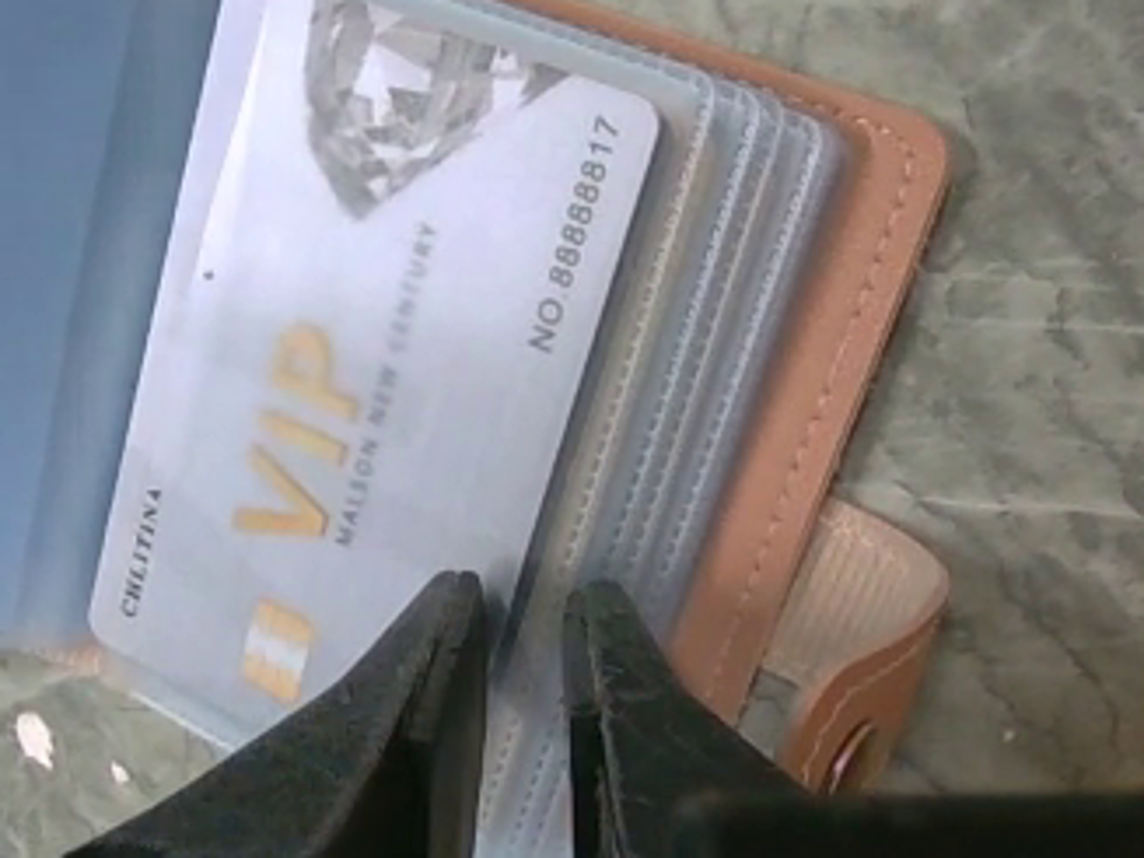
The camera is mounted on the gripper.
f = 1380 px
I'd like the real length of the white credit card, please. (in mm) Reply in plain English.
86 millimetres end to end.
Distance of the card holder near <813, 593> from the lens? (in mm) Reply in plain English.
I'd estimate 154 millimetres.
